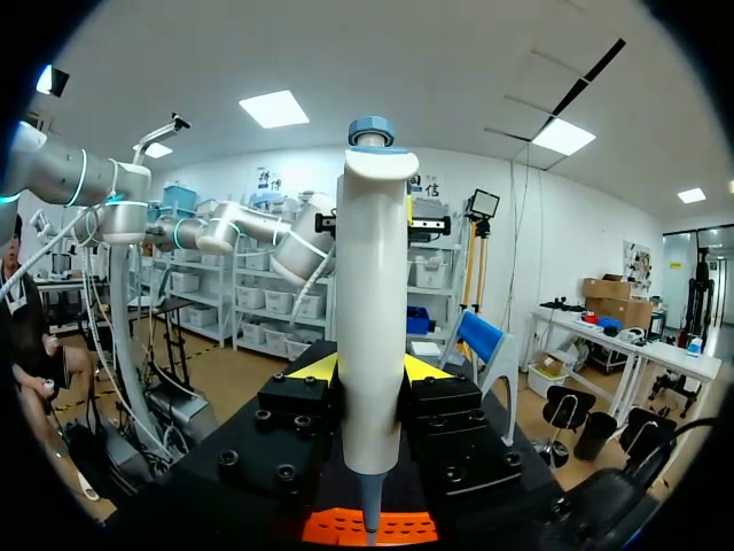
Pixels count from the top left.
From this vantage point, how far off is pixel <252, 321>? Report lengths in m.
~2.657 m
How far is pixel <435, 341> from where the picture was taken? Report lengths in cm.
~255.4 cm
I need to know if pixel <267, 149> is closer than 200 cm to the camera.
no
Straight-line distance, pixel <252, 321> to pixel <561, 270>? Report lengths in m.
~4.048 m
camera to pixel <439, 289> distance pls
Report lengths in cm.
~212.1 cm
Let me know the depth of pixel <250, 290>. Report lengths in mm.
~2331 mm
